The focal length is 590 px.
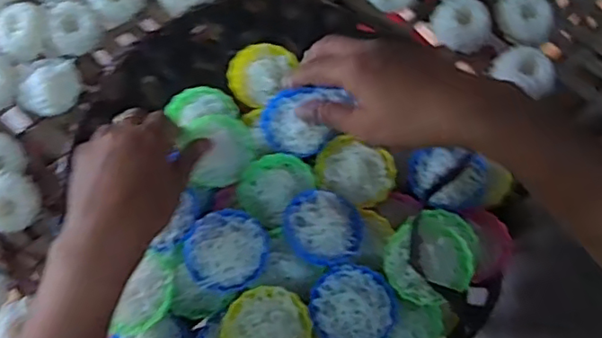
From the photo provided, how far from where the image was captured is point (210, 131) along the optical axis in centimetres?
47.5

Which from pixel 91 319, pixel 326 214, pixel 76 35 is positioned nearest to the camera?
pixel 91 319

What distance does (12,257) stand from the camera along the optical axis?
0.51m

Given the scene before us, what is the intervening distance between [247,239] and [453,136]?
164 millimetres

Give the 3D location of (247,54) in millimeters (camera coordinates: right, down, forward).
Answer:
(-48, -104, 532)

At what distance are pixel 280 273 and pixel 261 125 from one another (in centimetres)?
12.7

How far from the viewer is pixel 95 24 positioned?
1.814 ft

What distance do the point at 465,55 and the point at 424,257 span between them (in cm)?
24.4

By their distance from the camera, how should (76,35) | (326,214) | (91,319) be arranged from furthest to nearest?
1. (76,35)
2. (326,214)
3. (91,319)

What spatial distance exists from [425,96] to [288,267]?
166mm

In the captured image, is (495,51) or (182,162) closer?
(182,162)

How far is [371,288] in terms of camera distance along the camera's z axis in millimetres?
425

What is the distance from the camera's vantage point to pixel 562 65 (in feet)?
1.85

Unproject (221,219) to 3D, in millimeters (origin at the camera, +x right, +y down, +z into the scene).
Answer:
(-60, 38, 445)

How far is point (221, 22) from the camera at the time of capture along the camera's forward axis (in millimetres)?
573

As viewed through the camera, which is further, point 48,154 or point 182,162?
point 48,154

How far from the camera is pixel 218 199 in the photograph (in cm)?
49.6

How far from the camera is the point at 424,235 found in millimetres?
424

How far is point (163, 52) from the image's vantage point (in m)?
0.56

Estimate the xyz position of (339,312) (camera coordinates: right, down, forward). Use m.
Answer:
(0.027, 0.101, 0.415)

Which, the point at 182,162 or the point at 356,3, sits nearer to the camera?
the point at 182,162

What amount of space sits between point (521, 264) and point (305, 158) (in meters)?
1.17

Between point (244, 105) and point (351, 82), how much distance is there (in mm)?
148
